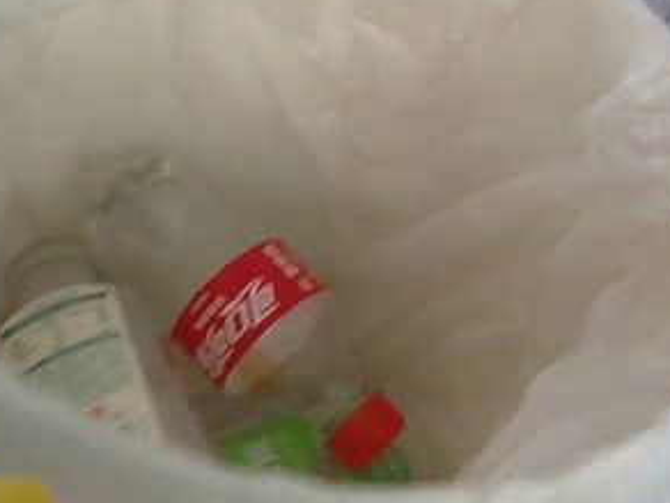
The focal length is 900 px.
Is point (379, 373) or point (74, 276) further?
point (379, 373)

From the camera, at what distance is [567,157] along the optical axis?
1.044 ft

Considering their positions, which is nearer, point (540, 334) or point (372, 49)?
point (540, 334)

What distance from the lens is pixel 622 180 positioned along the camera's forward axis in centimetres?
28.7

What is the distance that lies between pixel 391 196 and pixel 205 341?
111 millimetres

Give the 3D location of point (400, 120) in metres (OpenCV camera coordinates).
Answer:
(0.030, -0.059, 0.405)

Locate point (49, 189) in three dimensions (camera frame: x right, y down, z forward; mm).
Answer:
(-119, -27, 406)

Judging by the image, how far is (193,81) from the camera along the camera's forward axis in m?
0.40

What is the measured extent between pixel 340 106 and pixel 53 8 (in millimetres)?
129

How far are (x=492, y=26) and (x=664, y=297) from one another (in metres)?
0.15

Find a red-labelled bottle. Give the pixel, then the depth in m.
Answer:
(242, 318), 0.368 m

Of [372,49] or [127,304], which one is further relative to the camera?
[372,49]

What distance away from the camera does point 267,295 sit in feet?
1.21

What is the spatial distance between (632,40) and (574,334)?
105 mm

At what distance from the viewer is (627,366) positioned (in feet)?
0.76

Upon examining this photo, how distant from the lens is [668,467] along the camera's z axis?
7.89 inches

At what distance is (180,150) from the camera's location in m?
0.42

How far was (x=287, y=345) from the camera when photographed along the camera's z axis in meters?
0.37
